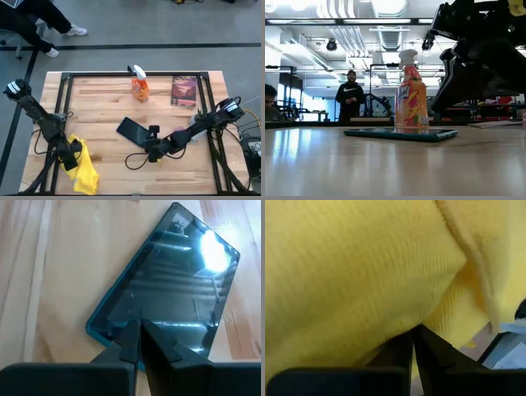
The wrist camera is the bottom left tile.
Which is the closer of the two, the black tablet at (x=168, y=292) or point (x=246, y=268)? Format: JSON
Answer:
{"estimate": "black tablet at (x=168, y=292)"}
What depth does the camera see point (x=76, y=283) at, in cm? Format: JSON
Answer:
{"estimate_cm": 15.1}
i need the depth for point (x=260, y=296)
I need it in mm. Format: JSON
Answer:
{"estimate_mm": 232}
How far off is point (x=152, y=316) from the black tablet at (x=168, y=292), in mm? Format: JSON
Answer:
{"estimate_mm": 33}
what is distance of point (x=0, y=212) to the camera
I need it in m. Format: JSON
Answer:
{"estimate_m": 0.146}
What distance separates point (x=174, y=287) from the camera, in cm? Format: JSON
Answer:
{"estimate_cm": 18.4}
